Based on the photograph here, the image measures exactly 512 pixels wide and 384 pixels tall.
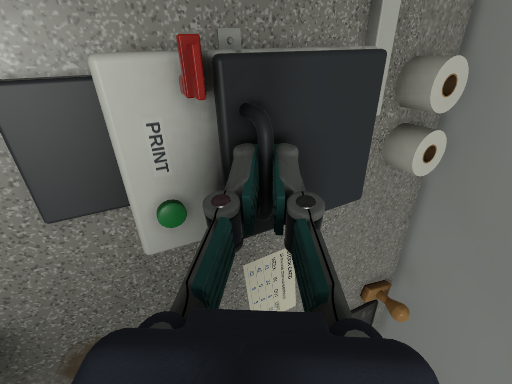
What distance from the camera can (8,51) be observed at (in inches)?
6.51

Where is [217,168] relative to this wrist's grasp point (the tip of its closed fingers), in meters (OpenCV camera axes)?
(-0.030, -0.008, 0.031)

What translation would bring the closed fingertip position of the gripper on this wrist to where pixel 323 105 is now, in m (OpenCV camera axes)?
(0.038, -0.048, 0.030)

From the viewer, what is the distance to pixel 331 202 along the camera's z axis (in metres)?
0.208

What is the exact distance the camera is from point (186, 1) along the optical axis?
194 millimetres

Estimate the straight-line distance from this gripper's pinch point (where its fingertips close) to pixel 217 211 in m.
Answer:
0.045

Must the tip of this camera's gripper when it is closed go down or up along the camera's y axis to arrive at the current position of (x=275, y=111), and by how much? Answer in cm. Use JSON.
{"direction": "up", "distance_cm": 3.9}

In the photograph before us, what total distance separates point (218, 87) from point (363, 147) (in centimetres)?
12.3

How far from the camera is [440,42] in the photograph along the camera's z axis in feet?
1.044

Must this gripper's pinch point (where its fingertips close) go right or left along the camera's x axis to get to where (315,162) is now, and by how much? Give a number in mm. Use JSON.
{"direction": "right", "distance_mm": 37}

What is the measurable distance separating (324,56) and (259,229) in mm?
116

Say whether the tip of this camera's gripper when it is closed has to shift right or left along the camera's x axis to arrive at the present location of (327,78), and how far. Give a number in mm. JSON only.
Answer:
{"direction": "right", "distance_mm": 39}

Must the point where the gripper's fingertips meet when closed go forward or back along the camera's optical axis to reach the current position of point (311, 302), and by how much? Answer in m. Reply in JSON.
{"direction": "back", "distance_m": 0.057}

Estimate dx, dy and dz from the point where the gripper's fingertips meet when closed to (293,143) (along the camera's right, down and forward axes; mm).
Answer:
(19, -24, 31)

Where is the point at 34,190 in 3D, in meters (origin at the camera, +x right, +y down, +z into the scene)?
(-0.150, -0.001, 0.176)

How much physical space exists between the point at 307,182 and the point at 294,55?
0.271ft

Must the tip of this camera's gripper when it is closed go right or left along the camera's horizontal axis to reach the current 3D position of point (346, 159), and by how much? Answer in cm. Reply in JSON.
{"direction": "right", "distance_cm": 6.3}

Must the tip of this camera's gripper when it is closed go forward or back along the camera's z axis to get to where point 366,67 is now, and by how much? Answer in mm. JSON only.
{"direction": "forward", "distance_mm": 34}

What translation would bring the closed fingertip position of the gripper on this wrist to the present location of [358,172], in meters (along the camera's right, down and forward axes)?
(0.077, -0.008, 0.072)

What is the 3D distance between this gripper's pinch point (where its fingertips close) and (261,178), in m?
0.002
